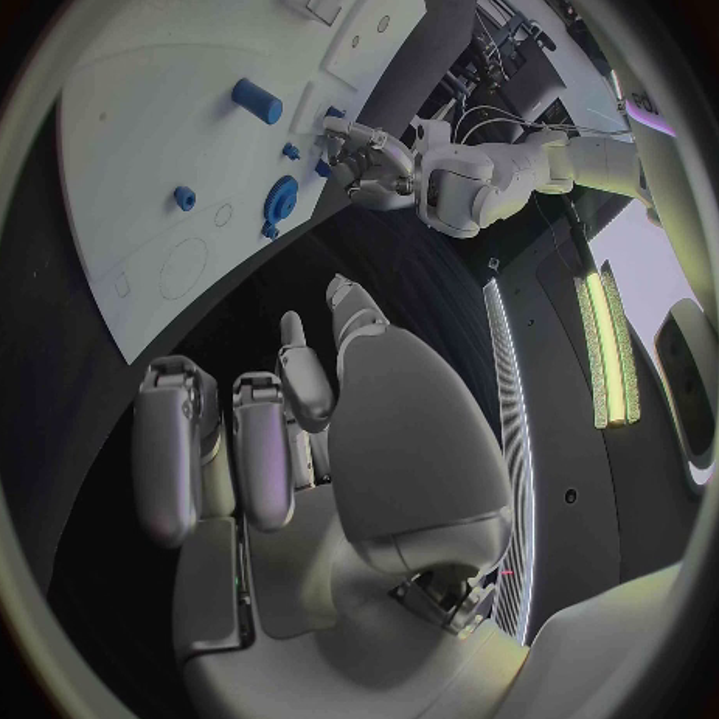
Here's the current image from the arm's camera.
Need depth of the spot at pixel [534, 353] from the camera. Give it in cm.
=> 144.8 centimetres.
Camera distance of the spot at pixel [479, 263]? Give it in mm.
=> 2565 millimetres.
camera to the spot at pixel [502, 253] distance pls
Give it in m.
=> 2.431 metres.
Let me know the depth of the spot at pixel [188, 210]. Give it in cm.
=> 10.5 centimetres.
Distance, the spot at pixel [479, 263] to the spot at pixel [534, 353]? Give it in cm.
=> 153.2 centimetres.
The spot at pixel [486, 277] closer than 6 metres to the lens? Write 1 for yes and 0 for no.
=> 1
